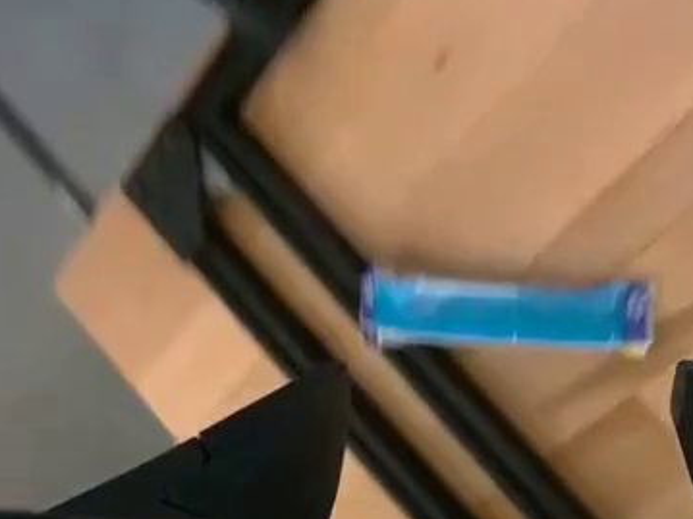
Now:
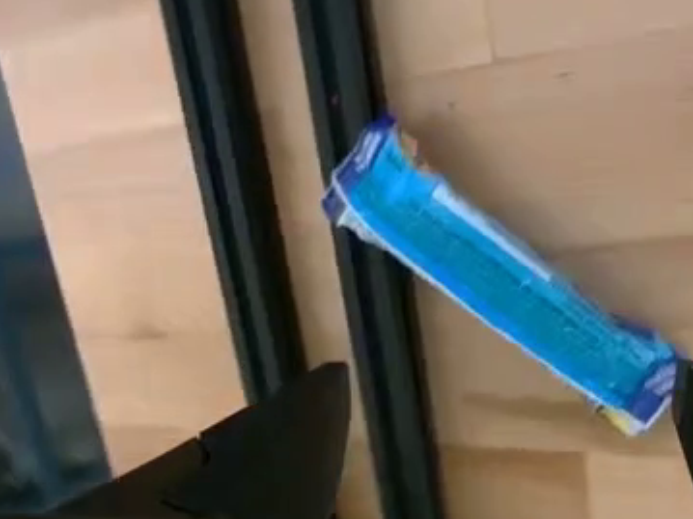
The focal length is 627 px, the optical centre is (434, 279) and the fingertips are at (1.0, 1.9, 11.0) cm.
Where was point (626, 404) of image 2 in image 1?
[625, 337]
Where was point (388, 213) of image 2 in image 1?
[402, 319]
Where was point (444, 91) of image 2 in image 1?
[397, 226]
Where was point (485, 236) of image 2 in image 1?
[462, 295]
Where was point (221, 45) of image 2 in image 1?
[258, 291]
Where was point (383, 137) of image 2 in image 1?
[372, 277]
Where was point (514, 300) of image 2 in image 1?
[506, 321]
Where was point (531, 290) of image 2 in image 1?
[510, 309]
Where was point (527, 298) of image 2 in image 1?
[512, 314]
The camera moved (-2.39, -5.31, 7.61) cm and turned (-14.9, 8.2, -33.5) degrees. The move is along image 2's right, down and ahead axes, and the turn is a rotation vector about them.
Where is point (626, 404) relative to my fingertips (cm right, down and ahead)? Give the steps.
Match in image 1: (625, 337)
Lens distortion: small
With the camera's turn undone = (625, 337) rotated by (14.9, -8.2, 33.5) degrees = (518, 250)
Parallax in y = 250 − 404 = -154 px
Pixels from centre = 250 − 279 = -29 px
Depth = (focal length × move down − pixels from centre × move ahead) ÷ parallax = (627 × (-5.31) − (-29) × 7.61) ÷ (-154) = (-3329.37 − (-220.69)) ÷ (-154) = -3108.68 ÷ (-154) = 20.2 cm
Right of the camera = (x − centre x) × depth ÷ focal length = (626 − 434) × 20.2 ÷ 627 = 6.2 cm
Down from the camera = (y − centre y) × depth ÷ focal length = (404 − 279) × 20.2 ÷ 627 = 4.0 cm
From the fingertips = (right, down, depth) − fingertips = (6.2, 4.0, 20.2) − (1.0, 1.9, 11.0) = (5.2, 2.1, 9.2) cm
Between the fingers? no
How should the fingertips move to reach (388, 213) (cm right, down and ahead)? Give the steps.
Match in image 1: (402, 319)
Lens distortion: small
With the camera's turn undone = (402, 319) rotated by (14.9, -8.2, 33.5) degrees = (344, 111)
Parallax in y = 111 − 213 = -102 px
Pixels from centre = 111 − 279 = -168 px
Depth = (focal length × move down − pixels from centre × move ahead) ÷ parallax = (627 × (-5.31) − (-168) × 7.61) ÷ (-102) = (-3329.37 − (-1278.48)) ÷ (-102) = -2050.89 ÷ (-102) = 20.1 cm
Right of the camera = (x − centre x) × depth ÷ focal length = (388 − 434) × 20.1 ÷ 627 = -1.5 cm
Down from the camera = (y − centre y) × depth ÷ focal length = (213 − 279) × 20.1 ÷ 627 = -2.1 cm
From the fingertips = (right, down, depth) − fingertips = (-1.5, -2.1, 20.1) − (1.0, 1.9, 11.0) = (-2.5, -4.0, 9.1) cm
Between the fingers? no
